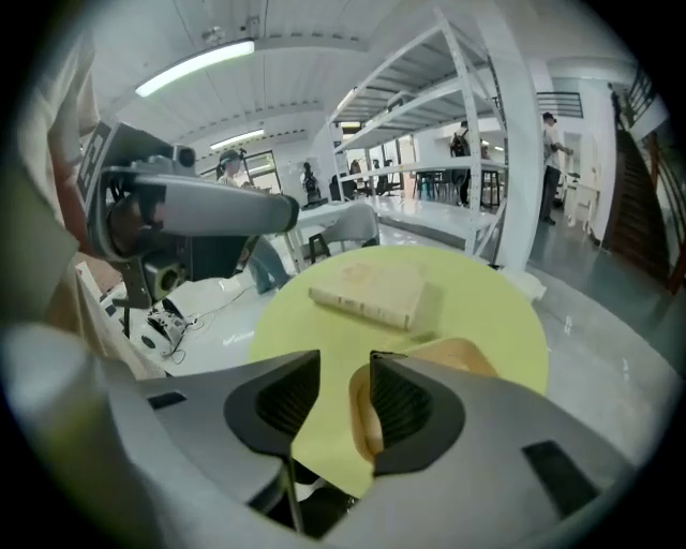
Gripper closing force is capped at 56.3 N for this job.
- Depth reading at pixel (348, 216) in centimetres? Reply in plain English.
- The camera is 116.5 cm from pixel (348, 216).
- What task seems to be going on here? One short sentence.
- A gripper is being used to handle items on a round table, probably the tan container near its jaws.
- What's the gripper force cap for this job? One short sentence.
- The gripper closing force is capped at 56.3 N.
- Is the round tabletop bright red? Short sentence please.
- No, the round tabletop is yellow-green.
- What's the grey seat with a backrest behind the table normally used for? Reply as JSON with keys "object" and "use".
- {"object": "chair", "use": "sitting on"}
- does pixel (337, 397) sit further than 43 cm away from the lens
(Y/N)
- N.
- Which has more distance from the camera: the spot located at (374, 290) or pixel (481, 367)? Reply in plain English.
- It's the spot located at (374, 290).
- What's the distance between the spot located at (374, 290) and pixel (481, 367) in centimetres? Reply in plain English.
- It's about 20.9 cm.
